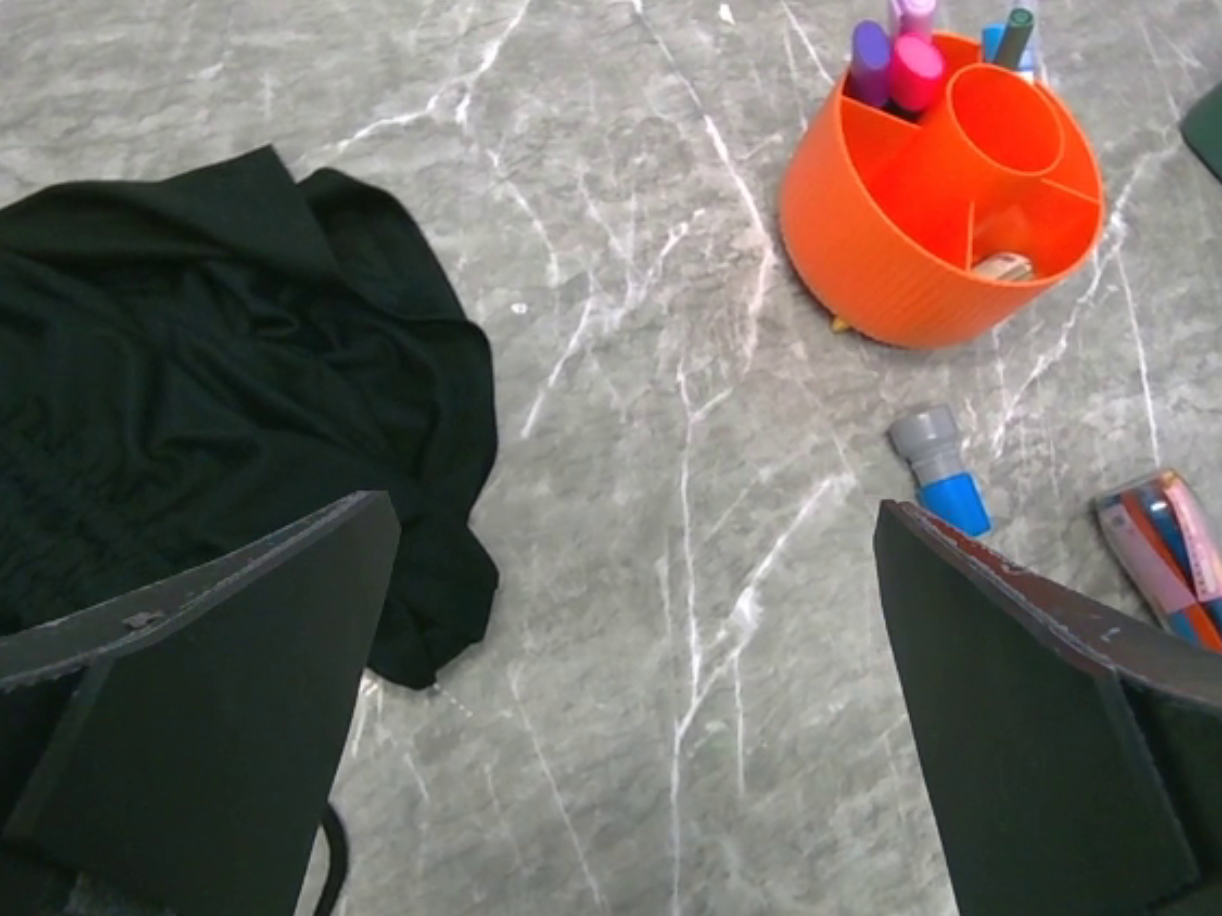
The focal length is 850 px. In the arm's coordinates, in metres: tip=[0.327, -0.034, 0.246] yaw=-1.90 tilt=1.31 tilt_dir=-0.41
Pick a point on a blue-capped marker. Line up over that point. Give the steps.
Blue-capped marker: at (925, 433)
Going straight down, the gripper lands at: (499, 675)
Error right in the picture ~ 0.198 m
Error up in the picture ~ 0.123 m
Picture right, in the arm's axes = (cos(yaw), sin(yaw)) = (cos(-1.90), sin(-1.90)) = (-0.323, -0.946)
Picture up, in the arm's axes = (-sin(yaw), cos(yaw)) = (0.946, -0.323)
Move = error right * picture right + error up * picture up = 0.198 * (-0.323, -0.946) + 0.123 * (0.946, -0.323) = (0.052, -0.227) m
Target = tip + move = (0.327, -0.034) + (0.052, -0.227) = (0.379, -0.261) m
Length of the move = sqrt(0.052**2 + (-0.227)**2) = 0.233 m
Lined up to begin with (within 0.02 m)? 0.233 >= 0.02, so no
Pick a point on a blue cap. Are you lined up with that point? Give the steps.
Blue cap: at (956, 498)
Going straight down, the gripper lands at: (499, 675)
Error right in the picture ~ 0.213 m
Error up in the picture ~ 0.091 m
Picture right, in the arm's axes = (cos(yaw), sin(yaw)) = (cos(-1.90), sin(-1.90)) = (-0.323, -0.946)
Picture up, in the arm's axes = (-sin(yaw), cos(yaw)) = (0.946, -0.323)
Move = error right * picture right + error up * picture up = 0.213 * (-0.323, -0.946) + 0.091 * (0.946, -0.323) = (0.017, -0.231) m
Target = tip + move = (0.327, -0.034) + (0.017, -0.231) = (0.344, -0.265) m
Length of the move = sqrt(0.017**2 + (-0.231)**2) = 0.232 m
Lined up (within 0.02 m)? 0.232 >= 0.02, so no
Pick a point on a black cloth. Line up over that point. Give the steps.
Black cloth: at (226, 346)
Going straight down, the gripper lands at: (499, 675)
Error right in the picture ~ -0.120 m
Error up in the picture ~ 0.111 m
Picture right, in the arm's axes = (cos(yaw), sin(yaw)) = (cos(-1.90), sin(-1.90)) = (-0.323, -0.946)
Picture up, in the arm's axes = (-sin(yaw), cos(yaw)) = (0.946, -0.323)
Move = error right * picture right + error up * picture up = -0.120 * (-0.323, -0.946) + 0.111 * (0.946, -0.323) = (0.144, 0.078) m
Target = tip + move = (0.327, -0.034) + (0.144, 0.078) = (0.471, 0.044) m
Length of the move = sqrt(0.144**2 + 0.078**2) = 0.164 m
Lined up to begin with (within 0.02 m)? 0.164 >= 0.02, so no
